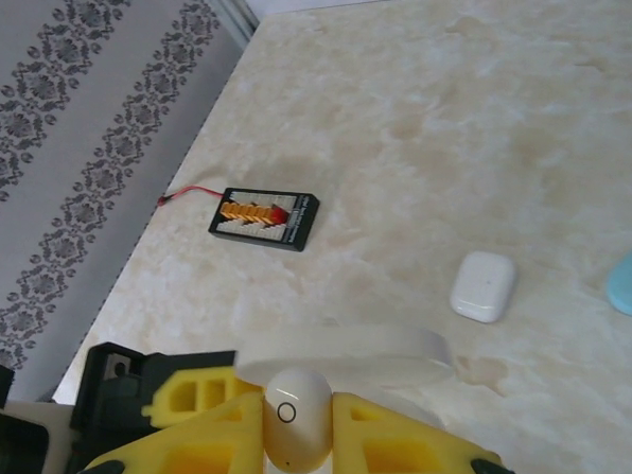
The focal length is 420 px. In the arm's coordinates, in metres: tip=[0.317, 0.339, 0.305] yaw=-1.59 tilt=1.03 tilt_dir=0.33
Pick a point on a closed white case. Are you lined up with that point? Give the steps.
Closed white case: pixel (484, 286)
Where the gripper would land if lowered straight down: (295, 416)
Offset right in the picture ≈ 0.027 m
Offset up in the picture ≈ 0.129 m
Picture right, in the arm's axes = (cos(yaw), sin(yaw)) = (cos(-1.59), sin(-1.59)) = (-0.019, -1.000)
Picture up, in the arm's axes = (-sin(yaw), cos(yaw)) = (1.000, -0.019)
Move = offset right · picture right + offset up · picture up = 0.027 · (-0.019, -1.000) + 0.129 · (1.000, -0.019) = (0.128, -0.029) m
Goal = tip + move = (0.317, 0.339) + (0.128, -0.029) = (0.445, 0.310) m
Distance to move = √(0.128² + (-0.029)²) = 0.131 m
Lined up (within 0.02 m)? 0.131 ≥ 0.02, so no
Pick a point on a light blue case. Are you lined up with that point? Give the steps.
Light blue case: pixel (621, 284)
Where the gripper would land if lowered straight down: (295, 416)
Offset right in the picture ≈ 0.117 m
Offset up in the picture ≈ 0.108 m
Picture right, in the arm's axes = (cos(yaw), sin(yaw)) = (cos(-1.59), sin(-1.59)) = (-0.019, -1.000)
Picture up, in the arm's axes = (-sin(yaw), cos(yaw)) = (1.000, -0.019)
Move = offset right · picture right + offset up · picture up = 0.117 · (-0.019, -1.000) + 0.108 · (1.000, -0.019) = (0.106, -0.119) m
Goal = tip + move = (0.317, 0.339) + (0.106, -0.119) = (0.423, 0.220) m
Distance to move = √(0.106² + (-0.119)²) = 0.159 m
Lined up (within 0.02 m)? 0.159 ≥ 0.02, so no
